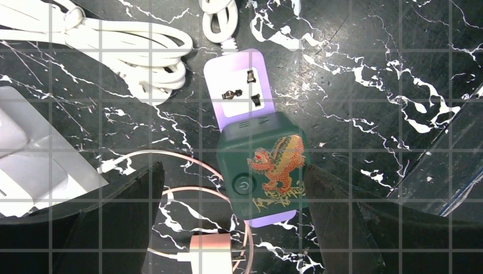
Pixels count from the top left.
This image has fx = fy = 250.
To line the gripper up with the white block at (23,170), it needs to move 15.9 cm left.
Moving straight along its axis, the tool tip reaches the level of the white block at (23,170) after 1.7 cm.
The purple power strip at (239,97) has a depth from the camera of 19.9 cm.
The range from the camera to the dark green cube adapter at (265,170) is 15.2 cm.
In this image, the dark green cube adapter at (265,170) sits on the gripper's right.
